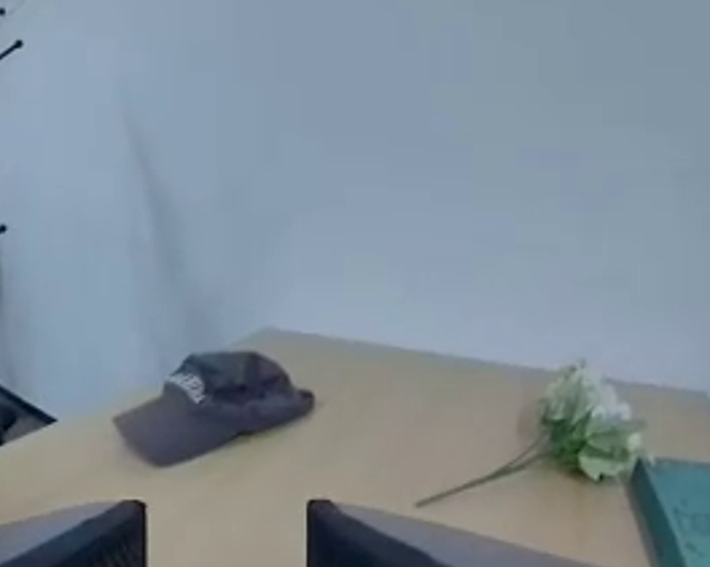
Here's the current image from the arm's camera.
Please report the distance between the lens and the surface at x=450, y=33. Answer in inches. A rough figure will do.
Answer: 36
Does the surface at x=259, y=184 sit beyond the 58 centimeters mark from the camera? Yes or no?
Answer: yes
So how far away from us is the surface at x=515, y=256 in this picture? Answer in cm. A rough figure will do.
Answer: 95
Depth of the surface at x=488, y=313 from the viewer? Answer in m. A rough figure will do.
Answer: 0.99
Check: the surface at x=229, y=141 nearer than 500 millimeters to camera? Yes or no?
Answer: no
